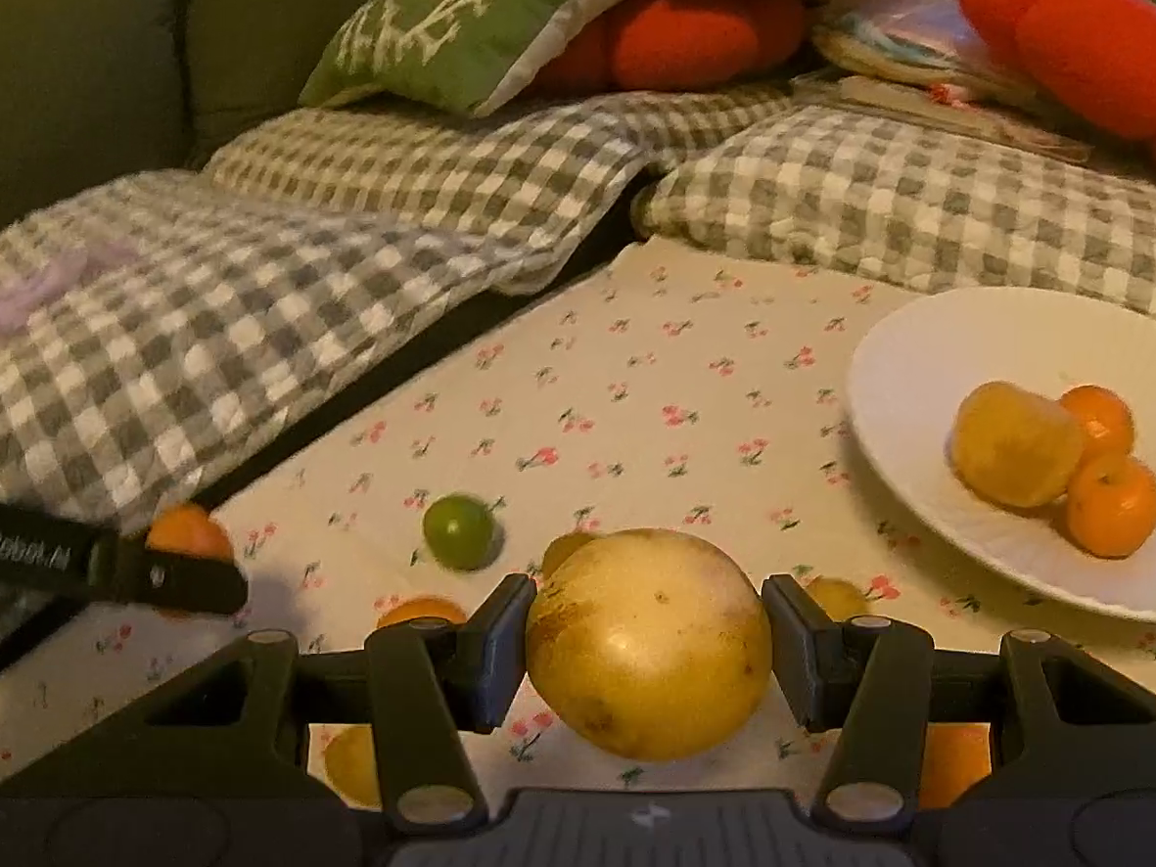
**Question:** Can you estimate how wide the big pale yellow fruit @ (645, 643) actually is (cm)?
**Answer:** Probably around 4.4 centimetres.

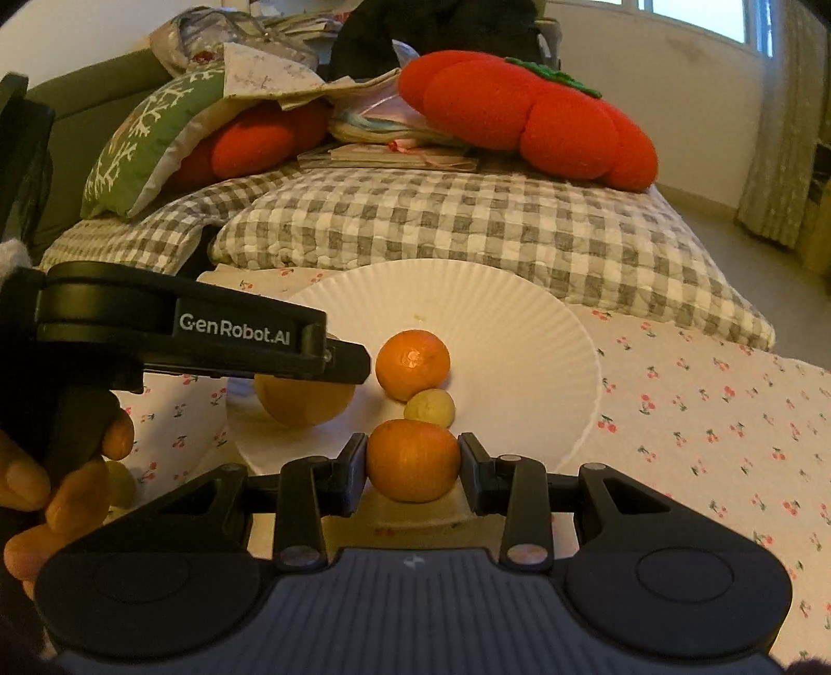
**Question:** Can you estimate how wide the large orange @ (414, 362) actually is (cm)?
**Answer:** Probably around 4.3 centimetres.

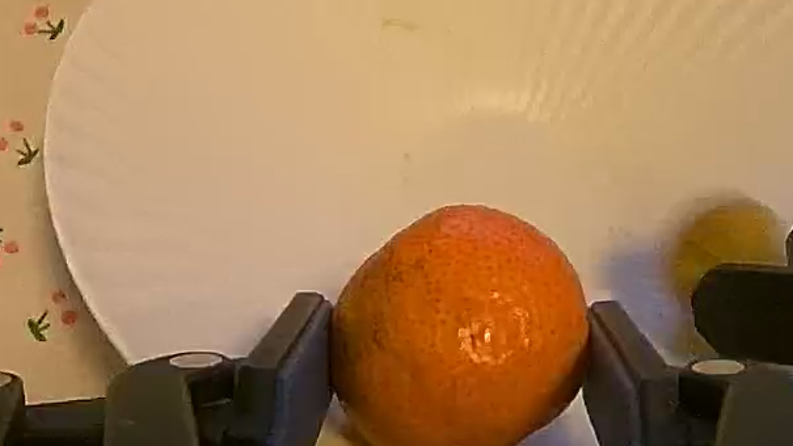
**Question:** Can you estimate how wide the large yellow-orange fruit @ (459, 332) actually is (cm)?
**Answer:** Probably around 3.9 centimetres.

